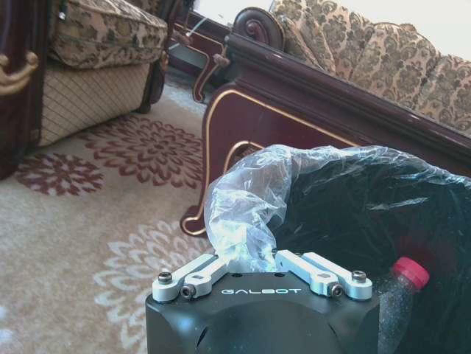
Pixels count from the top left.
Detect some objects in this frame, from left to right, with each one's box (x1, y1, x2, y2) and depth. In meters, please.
- beige floral carpet: [0, 77, 211, 354], 0.709 m
- floral sofa: [0, 0, 182, 178], 0.752 m
- floral armchair: [181, 0, 471, 236], 0.555 m
- floral sofa: [271, 0, 471, 136], 2.104 m

